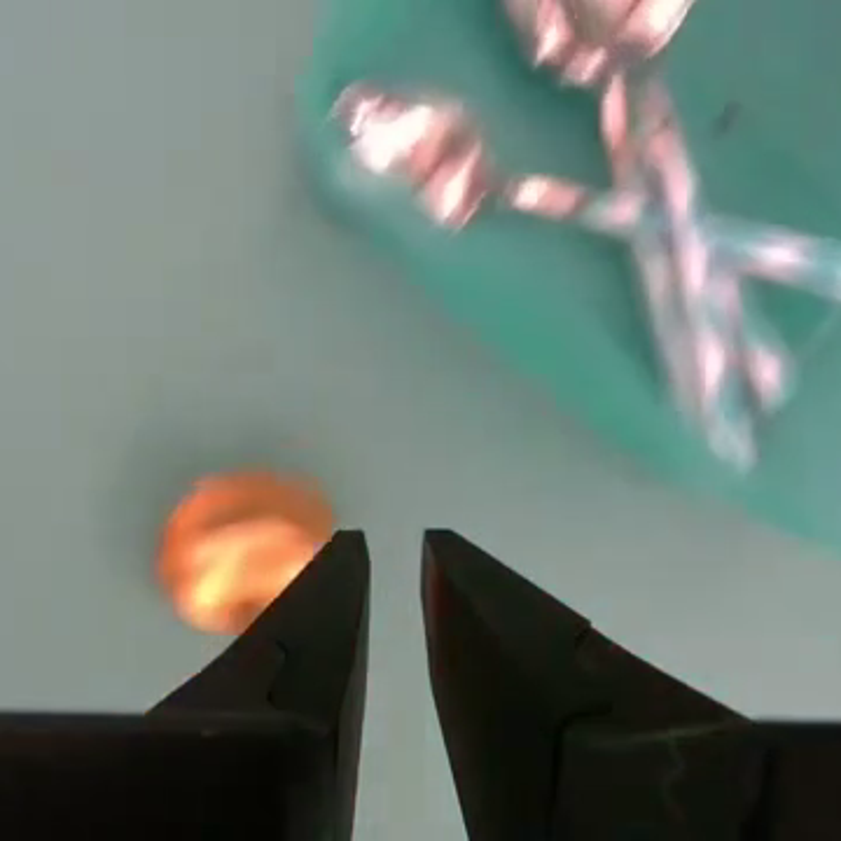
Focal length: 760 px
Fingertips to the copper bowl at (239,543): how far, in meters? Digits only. 0.111
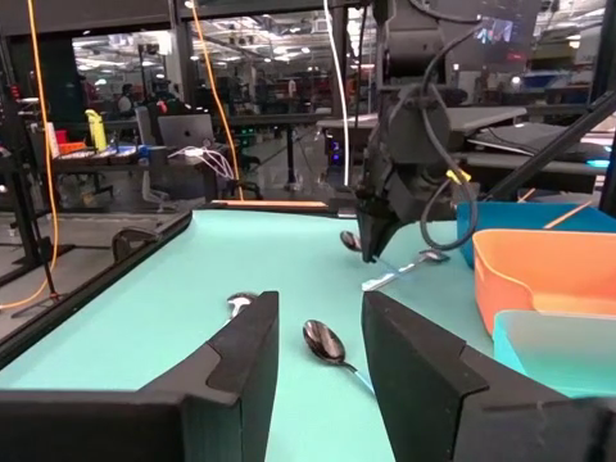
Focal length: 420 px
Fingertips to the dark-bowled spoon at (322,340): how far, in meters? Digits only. 0.301
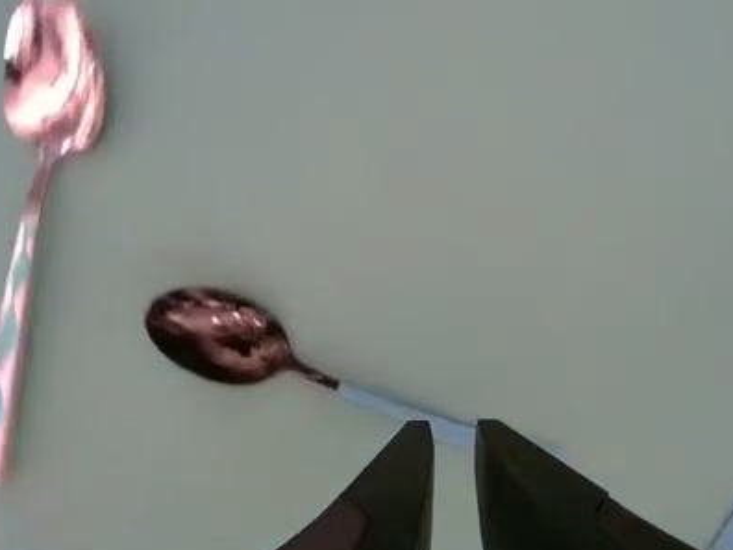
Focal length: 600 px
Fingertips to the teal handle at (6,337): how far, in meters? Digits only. 0.216
